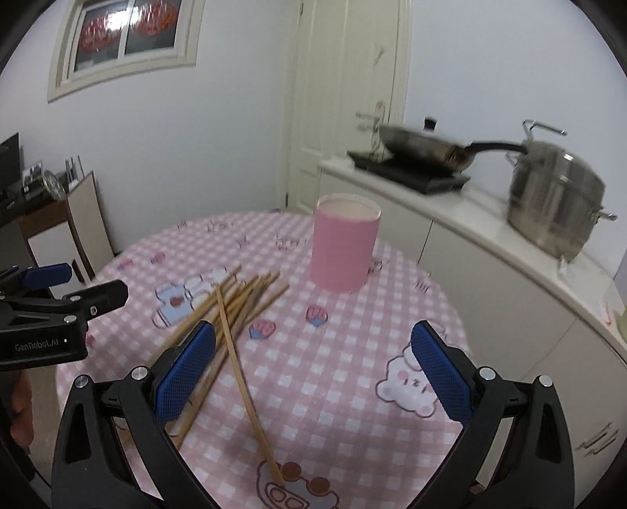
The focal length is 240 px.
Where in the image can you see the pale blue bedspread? no pale blue bedspread in this image
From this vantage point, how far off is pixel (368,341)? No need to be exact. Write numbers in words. twenty-five centimetres
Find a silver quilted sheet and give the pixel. not in view
